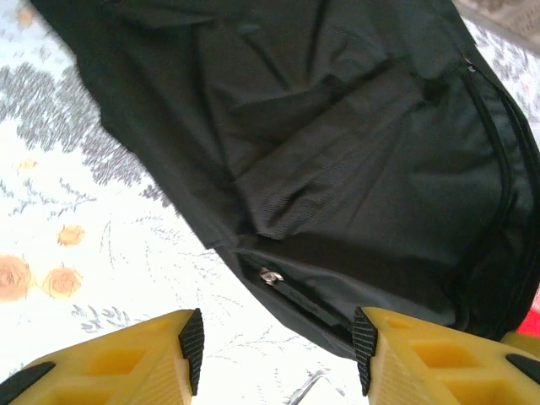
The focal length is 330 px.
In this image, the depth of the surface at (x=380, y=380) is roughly 73 millimetres.
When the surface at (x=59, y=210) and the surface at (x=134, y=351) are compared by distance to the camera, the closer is the surface at (x=134, y=351).
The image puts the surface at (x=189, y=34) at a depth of 216 millimetres.
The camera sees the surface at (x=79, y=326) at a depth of 269 millimetres.
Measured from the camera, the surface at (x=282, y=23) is 235 millimetres away.
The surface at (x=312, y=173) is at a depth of 239 millimetres.
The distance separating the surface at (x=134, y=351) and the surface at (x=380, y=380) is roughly 55 millimetres.
